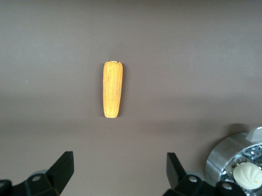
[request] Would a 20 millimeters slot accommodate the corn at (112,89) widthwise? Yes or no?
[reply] no
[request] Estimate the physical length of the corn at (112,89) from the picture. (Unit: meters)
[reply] 0.15 meters
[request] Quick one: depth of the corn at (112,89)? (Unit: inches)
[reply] 16 inches
